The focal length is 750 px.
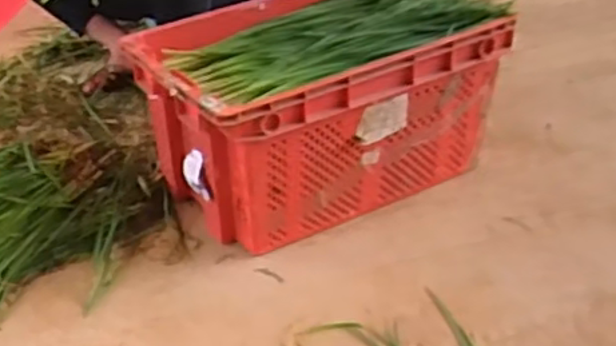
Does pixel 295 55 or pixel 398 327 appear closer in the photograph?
pixel 398 327

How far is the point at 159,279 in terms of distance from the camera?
1.263 m

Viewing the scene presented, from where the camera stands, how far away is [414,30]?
1346mm

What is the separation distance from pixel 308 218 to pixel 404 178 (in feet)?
0.690

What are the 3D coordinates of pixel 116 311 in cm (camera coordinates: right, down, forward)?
(-31.4, 22.9, 119.1)

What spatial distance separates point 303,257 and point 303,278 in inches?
1.89

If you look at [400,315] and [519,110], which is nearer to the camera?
[400,315]

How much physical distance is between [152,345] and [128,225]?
29.4 centimetres

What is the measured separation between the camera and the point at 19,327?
3.751ft

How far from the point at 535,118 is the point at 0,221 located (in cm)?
111.9

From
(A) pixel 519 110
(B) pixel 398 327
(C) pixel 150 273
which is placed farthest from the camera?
(A) pixel 519 110

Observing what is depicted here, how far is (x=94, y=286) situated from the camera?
1.206m

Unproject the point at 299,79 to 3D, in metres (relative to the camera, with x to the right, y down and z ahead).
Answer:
(-0.018, -0.150, 1.253)

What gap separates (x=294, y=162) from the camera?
1253 mm

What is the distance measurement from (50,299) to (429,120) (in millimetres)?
732

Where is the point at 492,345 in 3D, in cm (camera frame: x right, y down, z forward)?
(25.5, 24.7, 111.2)

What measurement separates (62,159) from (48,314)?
1.101 feet

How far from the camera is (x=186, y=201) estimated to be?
4.706 ft

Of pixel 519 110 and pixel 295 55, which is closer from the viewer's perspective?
pixel 295 55

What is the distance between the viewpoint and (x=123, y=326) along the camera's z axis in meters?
1.158

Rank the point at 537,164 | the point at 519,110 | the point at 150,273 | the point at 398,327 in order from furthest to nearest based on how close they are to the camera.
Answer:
the point at 519,110, the point at 537,164, the point at 150,273, the point at 398,327

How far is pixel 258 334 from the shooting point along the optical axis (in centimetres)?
114.4

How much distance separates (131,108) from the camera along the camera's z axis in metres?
1.758
